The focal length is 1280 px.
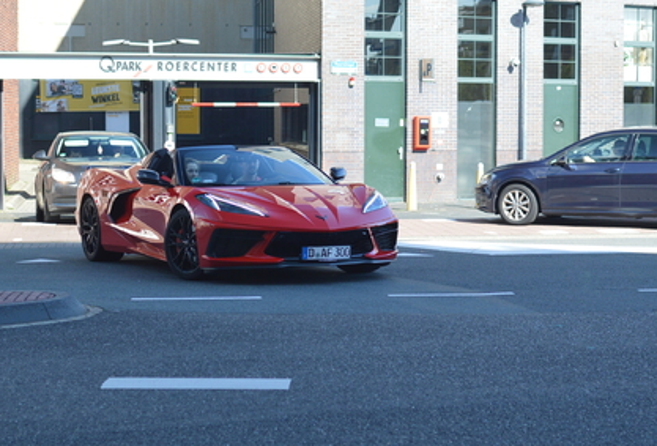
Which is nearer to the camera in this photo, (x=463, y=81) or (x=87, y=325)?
(x=87, y=325)

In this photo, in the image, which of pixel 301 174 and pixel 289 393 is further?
pixel 301 174

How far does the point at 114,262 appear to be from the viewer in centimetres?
1406

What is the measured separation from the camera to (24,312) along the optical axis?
9.07 metres

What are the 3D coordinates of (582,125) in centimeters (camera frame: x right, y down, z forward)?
(592, -228, 2999)

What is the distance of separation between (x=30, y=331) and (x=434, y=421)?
375cm

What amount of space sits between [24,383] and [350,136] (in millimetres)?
21687

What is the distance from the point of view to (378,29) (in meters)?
28.4

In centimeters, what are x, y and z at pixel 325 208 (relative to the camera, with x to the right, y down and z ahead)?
(-3, -13, 1165)

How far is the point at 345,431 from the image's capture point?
18.3 feet

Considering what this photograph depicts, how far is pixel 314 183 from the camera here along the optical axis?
41.9 ft

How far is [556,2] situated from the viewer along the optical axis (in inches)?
1169

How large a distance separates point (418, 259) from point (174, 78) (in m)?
13.6

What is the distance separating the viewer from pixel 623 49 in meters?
30.3

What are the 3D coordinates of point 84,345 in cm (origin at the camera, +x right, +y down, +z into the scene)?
(-152, 76, 798)

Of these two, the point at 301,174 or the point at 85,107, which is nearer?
the point at 301,174

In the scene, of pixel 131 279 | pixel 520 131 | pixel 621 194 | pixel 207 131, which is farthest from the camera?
pixel 207 131

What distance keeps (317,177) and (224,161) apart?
0.96 m

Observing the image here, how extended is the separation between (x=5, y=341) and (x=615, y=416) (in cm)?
409

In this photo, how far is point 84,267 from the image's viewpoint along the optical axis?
13486mm

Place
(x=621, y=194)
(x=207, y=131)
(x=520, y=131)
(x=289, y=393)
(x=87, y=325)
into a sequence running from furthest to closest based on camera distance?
(x=207, y=131), (x=520, y=131), (x=621, y=194), (x=87, y=325), (x=289, y=393)

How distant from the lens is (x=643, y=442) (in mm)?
5419

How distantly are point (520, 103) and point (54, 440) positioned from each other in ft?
73.4
